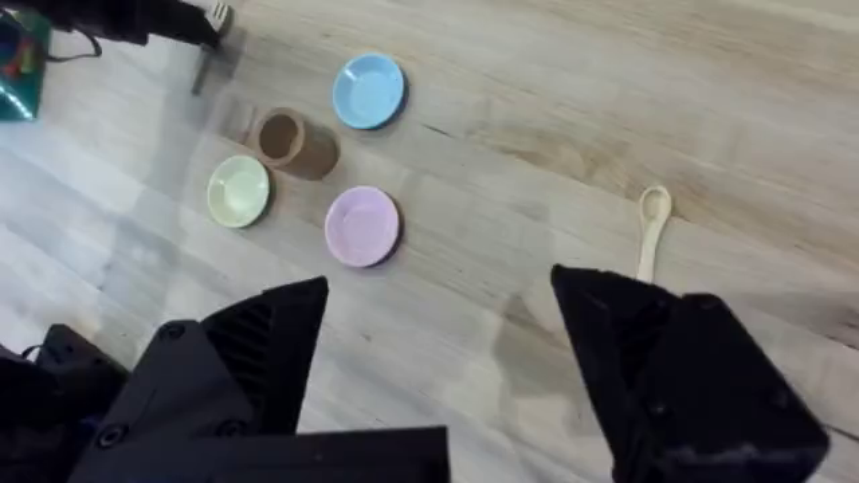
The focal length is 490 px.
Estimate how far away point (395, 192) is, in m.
0.481
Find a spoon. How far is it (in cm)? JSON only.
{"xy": [654, 201], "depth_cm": 40.3}
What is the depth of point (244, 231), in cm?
53.2
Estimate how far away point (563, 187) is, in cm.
43.0
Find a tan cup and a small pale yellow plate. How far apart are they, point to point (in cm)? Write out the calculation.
Tan cup: pixel (293, 145), depth: about 48.9 cm
Small pale yellow plate: pixel (239, 188), depth: about 53.6 cm
Gap across the image: about 8.2 cm
Depth gap = 53.6 - 48.9 = 4.7 cm
Distance = sqrt(gap across the image^2 + depth gap^2) = sqrt(8.2^2 + 4.7^2) = 9.5 cm
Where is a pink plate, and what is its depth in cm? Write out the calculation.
Location: (363, 220)
Edge pixels: (362, 187), (362, 266)
Size in the image = 266 - 187 = 79 px
True size: about 7.7 cm
Distance = focal length * true size / size in the image = 490 * 7.7 / 79 = 47.8 cm
